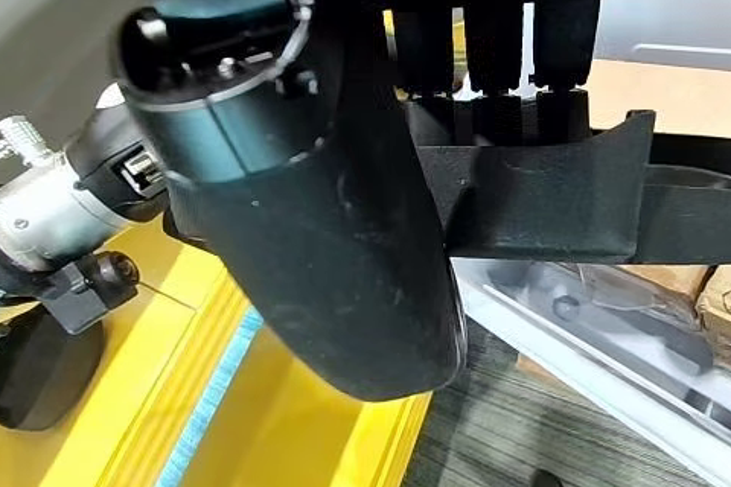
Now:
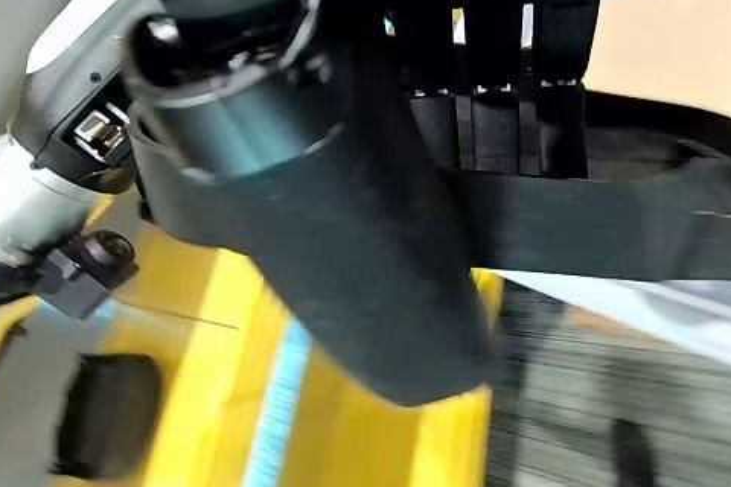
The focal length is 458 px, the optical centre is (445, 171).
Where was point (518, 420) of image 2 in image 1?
[446, 451]
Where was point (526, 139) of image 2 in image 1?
moved
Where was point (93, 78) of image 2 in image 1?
hidden
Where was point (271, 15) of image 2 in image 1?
on the gripper
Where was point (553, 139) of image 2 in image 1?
moved
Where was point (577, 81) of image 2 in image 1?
on the gripper
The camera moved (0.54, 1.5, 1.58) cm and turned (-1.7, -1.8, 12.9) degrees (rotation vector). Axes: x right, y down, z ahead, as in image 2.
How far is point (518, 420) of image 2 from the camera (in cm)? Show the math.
In image 1: (446, 451)
Lens distortion: small
With the camera's turn undone = (446, 451) rotated by (1.7, 1.8, -12.9) degrees = (520, 425)
Disparity in y = 425 − 420 = 5 px, too small to triangulate
Depth ≈ 85.9 cm
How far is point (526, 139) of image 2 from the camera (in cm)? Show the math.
In image 1: it moved, so can't triangulate
Depth ≈ 10.9 cm
